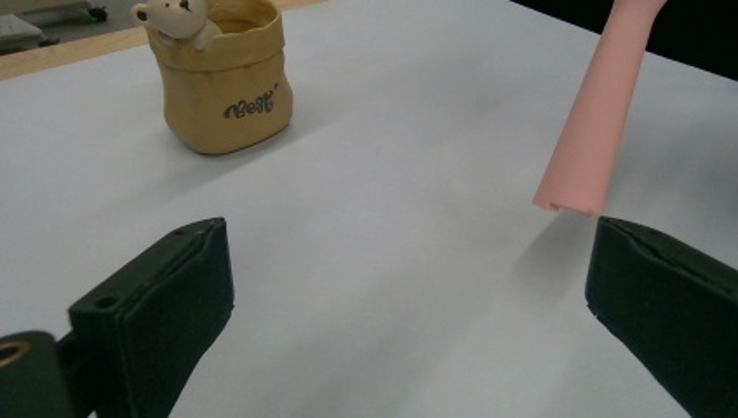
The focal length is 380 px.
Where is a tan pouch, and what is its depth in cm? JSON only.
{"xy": [227, 86], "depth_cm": 22.1}
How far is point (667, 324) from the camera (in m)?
0.07
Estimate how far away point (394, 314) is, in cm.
18.5
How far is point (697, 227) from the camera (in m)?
0.24
